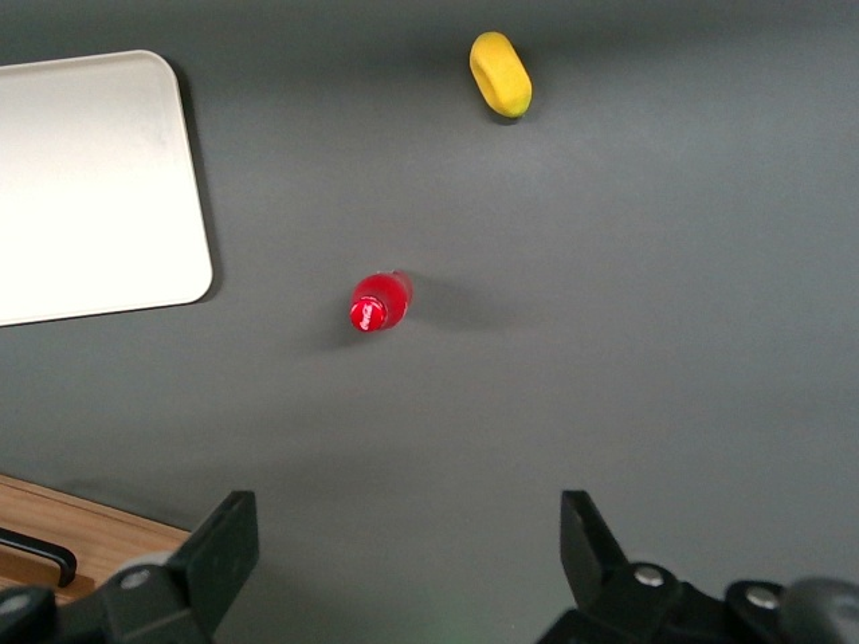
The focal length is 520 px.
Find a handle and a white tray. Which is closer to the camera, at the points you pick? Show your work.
Handle: at (61, 556), depth ≈ 52.0 cm
White tray: at (102, 234), depth ≈ 58.2 cm
Depths: 52.0 < 58.2
Answer: handle
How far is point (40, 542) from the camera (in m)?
0.529
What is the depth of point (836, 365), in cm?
61.3
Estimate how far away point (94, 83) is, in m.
0.557
